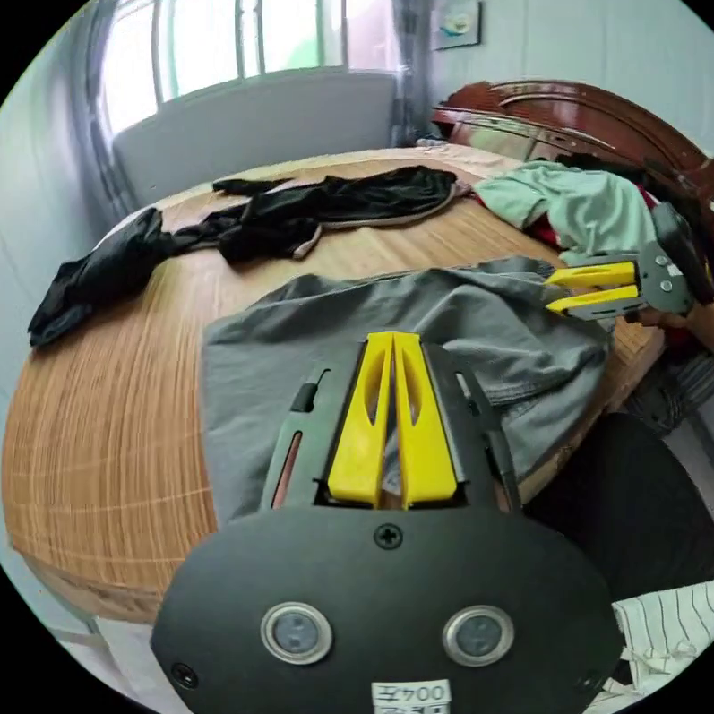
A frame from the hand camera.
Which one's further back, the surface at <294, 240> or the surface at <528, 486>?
the surface at <294, 240>
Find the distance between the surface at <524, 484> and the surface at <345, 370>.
11.6 inches
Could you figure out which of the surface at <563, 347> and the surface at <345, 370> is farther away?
the surface at <563, 347>
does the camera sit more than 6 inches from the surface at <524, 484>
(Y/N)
Y
